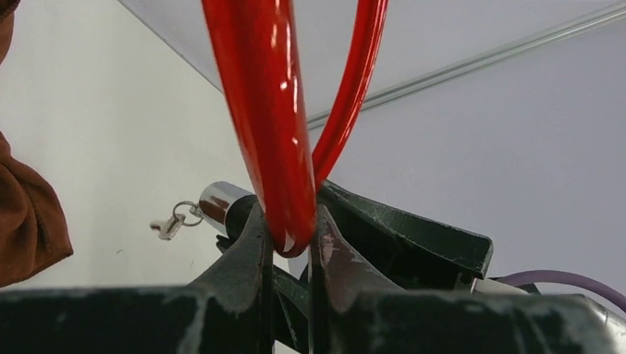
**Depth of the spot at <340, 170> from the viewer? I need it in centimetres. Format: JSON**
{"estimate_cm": 103.0}

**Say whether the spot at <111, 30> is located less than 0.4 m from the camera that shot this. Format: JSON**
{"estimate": false}

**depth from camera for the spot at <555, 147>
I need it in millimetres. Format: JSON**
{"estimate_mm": 868}

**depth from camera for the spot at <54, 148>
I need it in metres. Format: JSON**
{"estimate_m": 0.407}

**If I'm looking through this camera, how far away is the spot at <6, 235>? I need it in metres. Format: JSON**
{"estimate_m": 0.322}

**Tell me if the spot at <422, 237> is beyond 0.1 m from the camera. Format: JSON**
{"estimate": true}

